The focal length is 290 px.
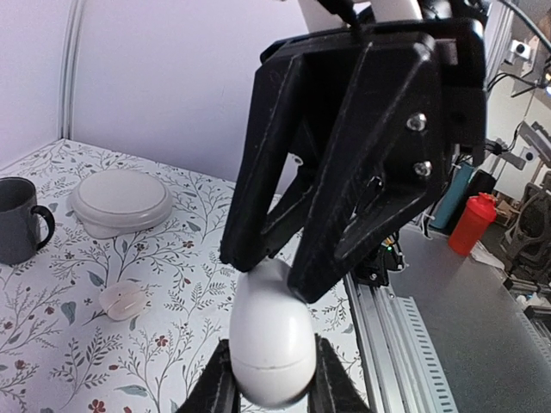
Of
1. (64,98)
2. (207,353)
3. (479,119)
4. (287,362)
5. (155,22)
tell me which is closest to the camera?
(287,362)

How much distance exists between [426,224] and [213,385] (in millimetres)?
808

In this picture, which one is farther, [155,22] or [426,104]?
[155,22]

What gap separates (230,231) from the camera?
0.301 feet

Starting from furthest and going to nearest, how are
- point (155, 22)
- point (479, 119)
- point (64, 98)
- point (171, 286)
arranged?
point (64, 98) → point (155, 22) → point (171, 286) → point (479, 119)

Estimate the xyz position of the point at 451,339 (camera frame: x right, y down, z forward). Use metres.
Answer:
(0.292, 0.223, 0.383)

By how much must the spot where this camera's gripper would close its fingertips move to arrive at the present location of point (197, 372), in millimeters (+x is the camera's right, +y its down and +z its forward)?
(-77, 121, 165)

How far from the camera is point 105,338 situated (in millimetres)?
254

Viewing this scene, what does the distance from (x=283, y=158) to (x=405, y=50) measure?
5.4cm

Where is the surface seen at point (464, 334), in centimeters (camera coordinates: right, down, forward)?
(33.2, 22.8, 40.0)

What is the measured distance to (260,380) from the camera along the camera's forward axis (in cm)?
6.4

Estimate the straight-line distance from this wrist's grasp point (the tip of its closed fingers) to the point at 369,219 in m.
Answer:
0.06

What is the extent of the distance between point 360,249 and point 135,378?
26.4cm

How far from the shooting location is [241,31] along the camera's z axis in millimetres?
562

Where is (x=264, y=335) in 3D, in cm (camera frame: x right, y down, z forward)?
(-0.2, 3.4, 6.9)

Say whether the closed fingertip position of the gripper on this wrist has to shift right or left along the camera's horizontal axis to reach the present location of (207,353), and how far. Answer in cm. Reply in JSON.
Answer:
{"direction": "left", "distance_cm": 7.0}

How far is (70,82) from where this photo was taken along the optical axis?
1.947ft

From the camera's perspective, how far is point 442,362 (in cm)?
33.5

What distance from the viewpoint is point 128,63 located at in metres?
0.59

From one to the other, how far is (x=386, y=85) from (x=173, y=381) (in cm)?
11.4

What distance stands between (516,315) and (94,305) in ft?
2.62

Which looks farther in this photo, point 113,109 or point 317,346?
point 113,109

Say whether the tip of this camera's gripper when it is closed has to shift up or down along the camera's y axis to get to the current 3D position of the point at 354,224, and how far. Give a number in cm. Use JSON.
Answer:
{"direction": "up", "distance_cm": 4.4}

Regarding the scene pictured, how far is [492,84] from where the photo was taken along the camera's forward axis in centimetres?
54.7

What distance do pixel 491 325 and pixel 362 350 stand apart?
1.078 ft

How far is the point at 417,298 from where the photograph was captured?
464 mm

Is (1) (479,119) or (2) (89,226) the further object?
(2) (89,226)
